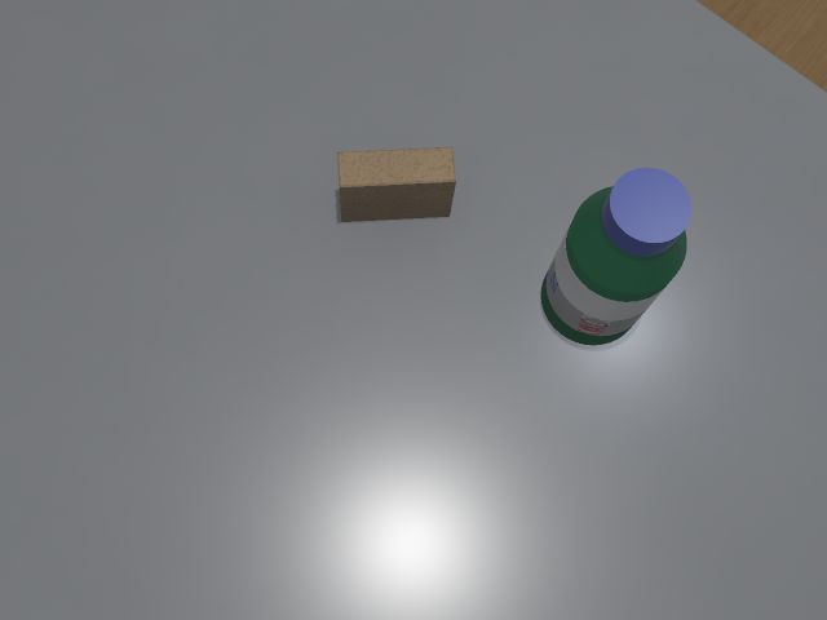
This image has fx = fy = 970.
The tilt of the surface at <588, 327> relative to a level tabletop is 90°.
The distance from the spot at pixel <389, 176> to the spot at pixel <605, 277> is 108 millimeters.
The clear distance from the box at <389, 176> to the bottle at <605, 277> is 53 millimeters.
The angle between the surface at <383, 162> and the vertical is 90°.
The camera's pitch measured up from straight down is 18°.
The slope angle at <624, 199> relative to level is 0°.
